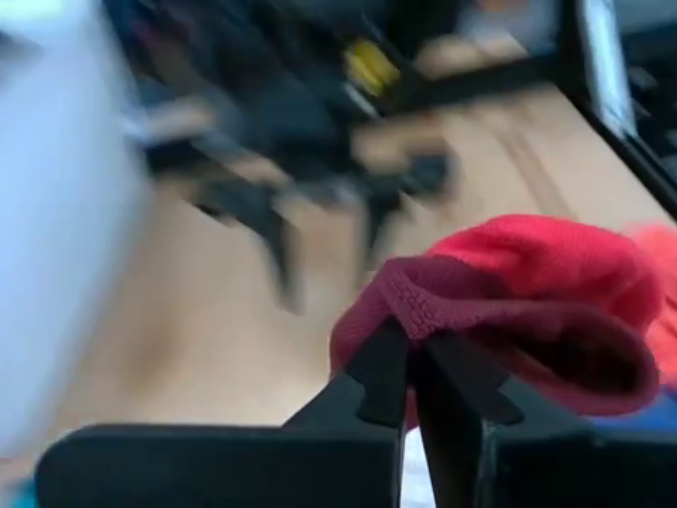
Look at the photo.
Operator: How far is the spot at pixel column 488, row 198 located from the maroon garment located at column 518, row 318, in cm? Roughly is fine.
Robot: 35
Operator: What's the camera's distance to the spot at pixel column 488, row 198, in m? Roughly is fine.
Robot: 0.43
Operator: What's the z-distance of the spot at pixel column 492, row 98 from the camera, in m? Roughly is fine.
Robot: 0.54
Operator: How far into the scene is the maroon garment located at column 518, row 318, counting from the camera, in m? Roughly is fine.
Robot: 0.10
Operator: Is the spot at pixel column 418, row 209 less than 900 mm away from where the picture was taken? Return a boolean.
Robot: True
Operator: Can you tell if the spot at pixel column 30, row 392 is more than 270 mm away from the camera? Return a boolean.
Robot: True
